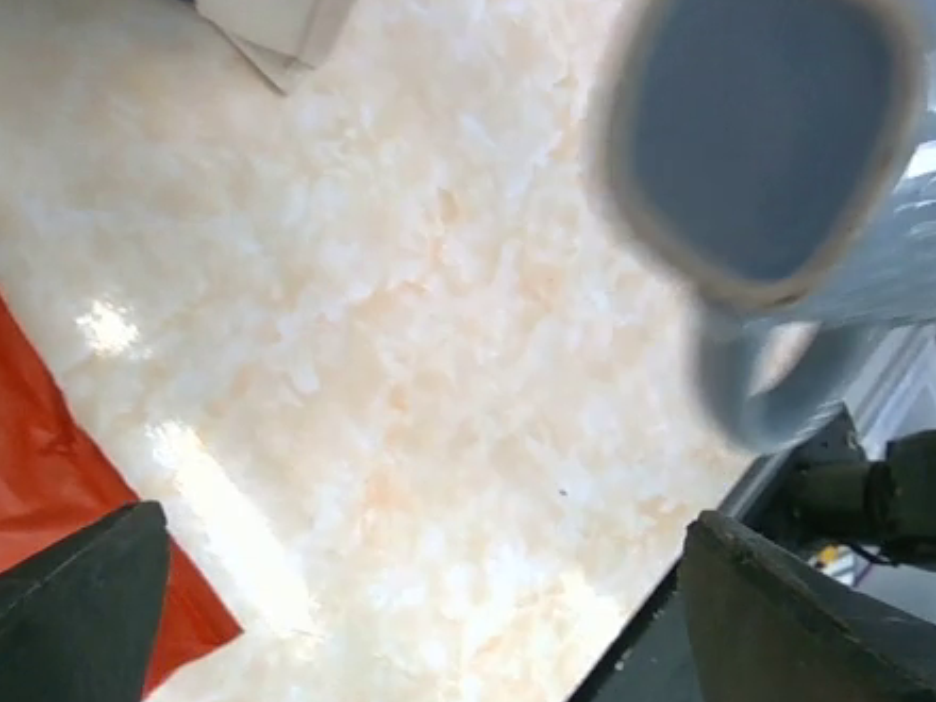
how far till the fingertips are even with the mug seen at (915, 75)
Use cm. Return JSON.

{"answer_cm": 0.5}

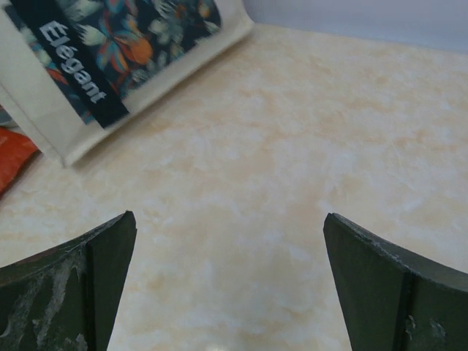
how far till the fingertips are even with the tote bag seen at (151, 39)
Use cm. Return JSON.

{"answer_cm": 29.4}

